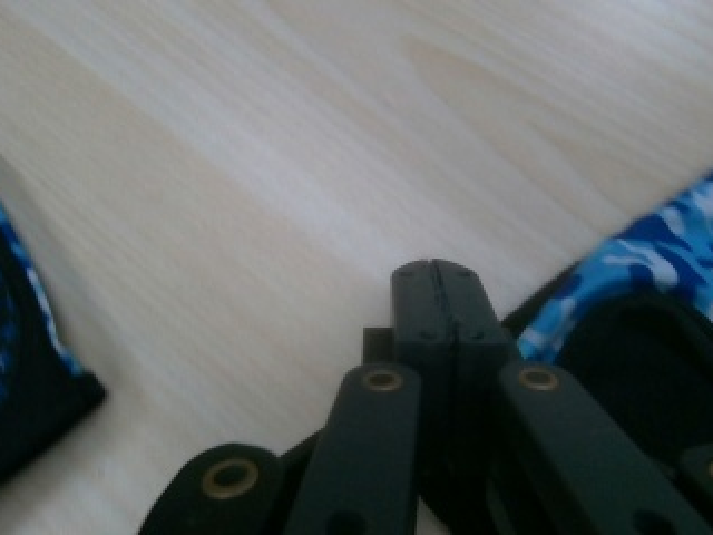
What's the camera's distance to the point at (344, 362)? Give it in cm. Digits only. 11.9
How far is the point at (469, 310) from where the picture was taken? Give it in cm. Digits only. 8.5
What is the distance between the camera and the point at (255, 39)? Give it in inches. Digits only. 6.0
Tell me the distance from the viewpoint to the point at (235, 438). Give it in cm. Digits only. 11.6
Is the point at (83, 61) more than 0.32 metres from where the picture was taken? no
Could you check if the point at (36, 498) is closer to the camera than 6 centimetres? no
